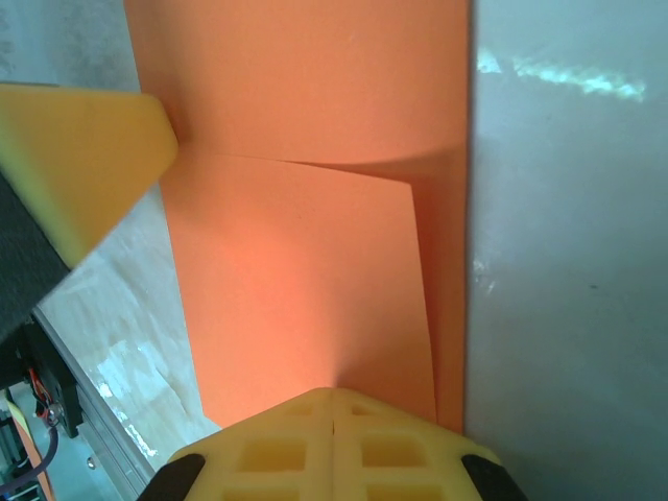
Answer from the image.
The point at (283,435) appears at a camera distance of 2.8 inches.
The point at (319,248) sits 3.2 inches from the camera.
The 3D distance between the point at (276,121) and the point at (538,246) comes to 2.0 inches.
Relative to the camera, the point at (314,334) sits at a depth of 3.5 inches.
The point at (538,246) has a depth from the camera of 2.1 inches.
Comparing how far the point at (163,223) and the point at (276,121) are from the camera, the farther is the point at (163,223).
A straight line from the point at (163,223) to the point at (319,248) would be 2.7 inches long.
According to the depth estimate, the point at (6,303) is 2.7 inches from the camera.
